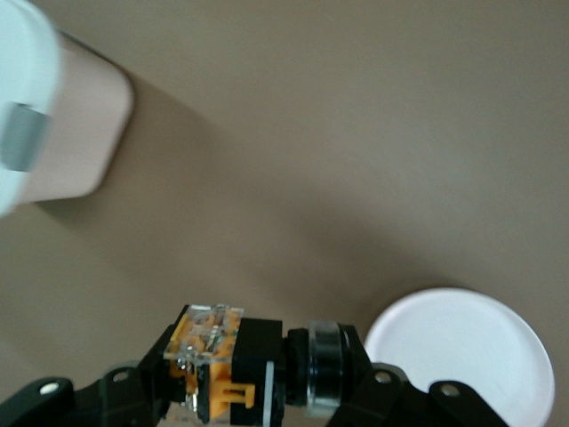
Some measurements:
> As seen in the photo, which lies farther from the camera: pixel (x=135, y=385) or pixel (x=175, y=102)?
Pixel (x=175, y=102).
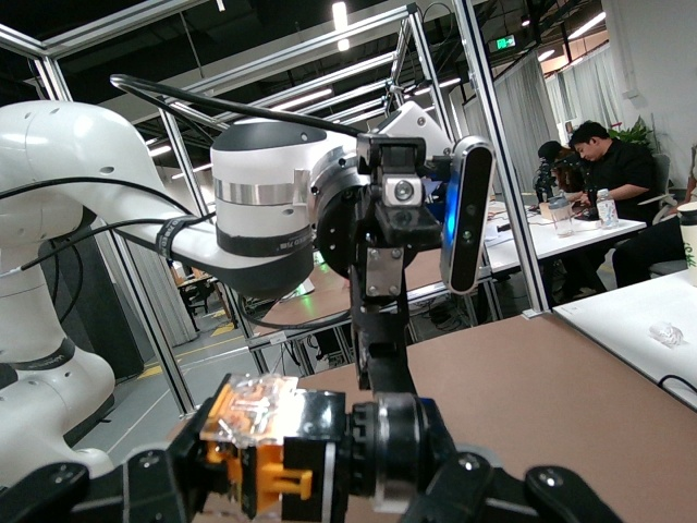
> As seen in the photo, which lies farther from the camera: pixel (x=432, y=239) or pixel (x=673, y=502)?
Pixel (x=673, y=502).
